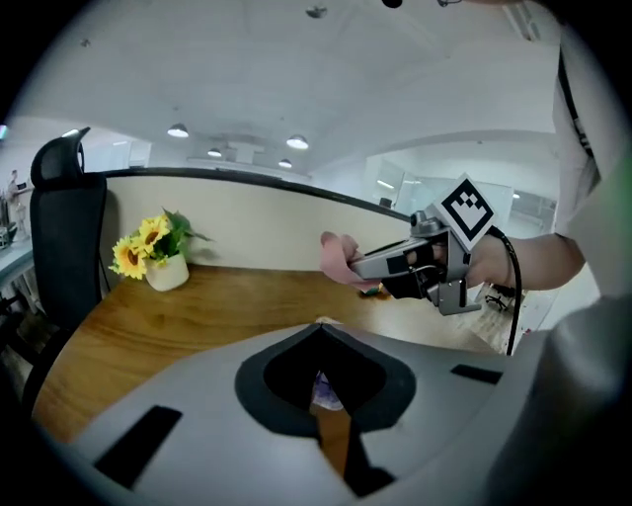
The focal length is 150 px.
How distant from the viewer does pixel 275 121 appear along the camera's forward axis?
322.7 centimetres

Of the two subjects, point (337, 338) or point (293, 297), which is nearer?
point (337, 338)

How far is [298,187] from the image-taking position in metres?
0.436

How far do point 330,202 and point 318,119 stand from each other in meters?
4.026

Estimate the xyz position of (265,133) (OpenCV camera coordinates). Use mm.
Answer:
(-1692, -3727, 3824)

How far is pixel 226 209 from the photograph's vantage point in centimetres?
37.5

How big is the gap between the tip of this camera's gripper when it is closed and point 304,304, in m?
0.266

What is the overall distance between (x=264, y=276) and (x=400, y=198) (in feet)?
14.140

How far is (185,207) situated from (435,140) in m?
2.553

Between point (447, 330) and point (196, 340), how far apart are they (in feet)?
2.055

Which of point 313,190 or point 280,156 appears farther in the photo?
point 280,156

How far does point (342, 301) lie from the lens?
40.4cm

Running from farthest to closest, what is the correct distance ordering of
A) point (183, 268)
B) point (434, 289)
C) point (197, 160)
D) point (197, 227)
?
1. point (197, 160)
2. point (197, 227)
3. point (183, 268)
4. point (434, 289)

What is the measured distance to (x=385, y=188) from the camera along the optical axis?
12.101ft

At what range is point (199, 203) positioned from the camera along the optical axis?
342 mm

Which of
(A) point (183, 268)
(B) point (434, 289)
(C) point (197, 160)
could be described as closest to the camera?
(B) point (434, 289)

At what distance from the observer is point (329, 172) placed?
4256 millimetres

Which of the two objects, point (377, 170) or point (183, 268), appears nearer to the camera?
point (183, 268)

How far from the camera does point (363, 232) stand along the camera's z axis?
558 millimetres

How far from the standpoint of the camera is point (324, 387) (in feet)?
0.522

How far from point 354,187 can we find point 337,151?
3.680 feet

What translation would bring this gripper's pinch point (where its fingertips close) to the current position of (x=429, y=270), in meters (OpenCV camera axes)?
(0.131, -0.030, 0.053)

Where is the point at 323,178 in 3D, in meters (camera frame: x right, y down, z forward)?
(0.146, -2.404, 4.561)

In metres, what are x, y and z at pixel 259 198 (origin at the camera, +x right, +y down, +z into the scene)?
(-0.171, -0.155, 0.396)

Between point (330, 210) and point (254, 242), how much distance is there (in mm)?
263

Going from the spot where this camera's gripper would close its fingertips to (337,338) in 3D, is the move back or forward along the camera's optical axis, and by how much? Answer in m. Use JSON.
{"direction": "back", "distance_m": 0.022}

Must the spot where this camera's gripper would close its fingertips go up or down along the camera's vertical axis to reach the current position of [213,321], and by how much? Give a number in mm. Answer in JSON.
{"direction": "down", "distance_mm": 83}
